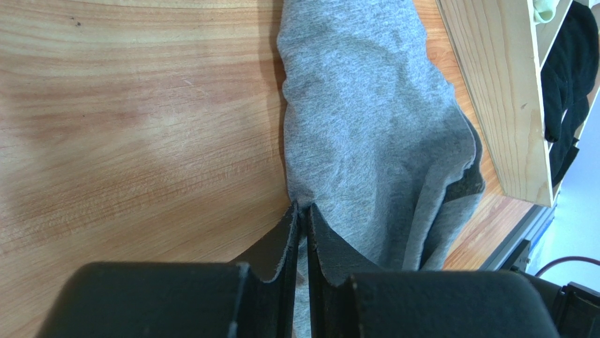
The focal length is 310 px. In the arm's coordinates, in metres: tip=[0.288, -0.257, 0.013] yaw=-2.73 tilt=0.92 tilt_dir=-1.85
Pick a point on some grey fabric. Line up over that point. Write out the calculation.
Grey fabric: at (365, 127)
Spot straight below the gripper: (295, 207)
Gap right in the picture ≈ 0.039 m
Gap up in the picture ≈ 0.039 m
Picture right, in the arm's axes = (cos(yaw), sin(yaw)) = (cos(-2.73), sin(-2.73)) = (-0.916, -0.400)
Picture up, in the arm's axes = (-sin(yaw), cos(yaw)) = (0.400, -0.916)
Move = gap right × picture right + gap up × picture up = 0.039 × (-0.916, -0.400) + 0.039 × (0.400, -0.916) = (-0.020, -0.051) m
Target = tip + move = (0.288, -0.257) + (-0.020, -0.051) = (0.268, -0.308) m
Length of the move = √((-0.020)² + (-0.051)²) = 0.055 m
Lined up already (within 0.02 m)? 0.055 ≥ 0.02, so no
